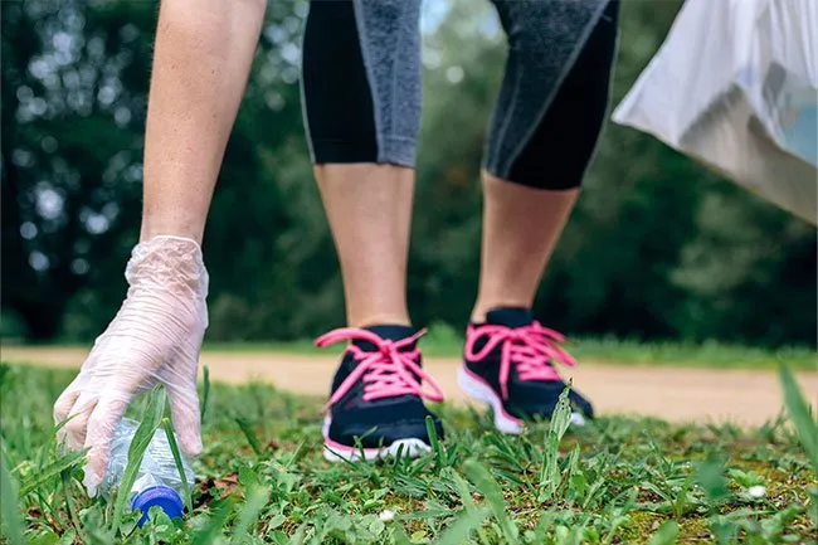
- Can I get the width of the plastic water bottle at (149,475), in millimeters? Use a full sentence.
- The real width of the plastic water bottle at (149,475) is roughly 71 mm.
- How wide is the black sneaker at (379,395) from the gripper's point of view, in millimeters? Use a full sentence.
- The black sneaker at (379,395) has a width of 90 mm.
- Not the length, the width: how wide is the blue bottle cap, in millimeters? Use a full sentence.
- To grasp the blue bottle cap, the gripper must open about 32 mm.
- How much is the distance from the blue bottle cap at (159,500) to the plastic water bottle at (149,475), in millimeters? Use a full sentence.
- The blue bottle cap at (159,500) and the plastic water bottle at (149,475) are 25 mm apart.
